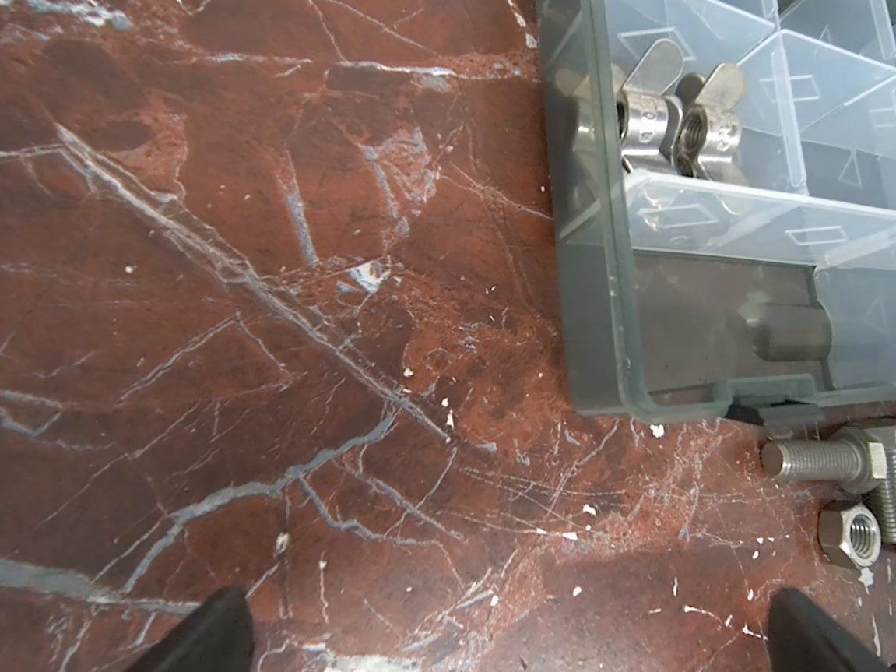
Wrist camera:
(1) Planning a pinch grasp on the pinched nut located at (847, 525): how wide is it? Reply in plain English.
Solution: Width-wise, the pinched nut located at (847, 525) comes in at 2.8 cm.
